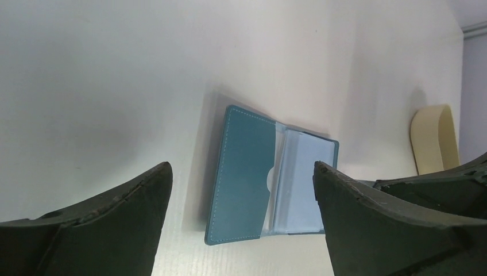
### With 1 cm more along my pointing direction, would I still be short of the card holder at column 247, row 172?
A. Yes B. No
A

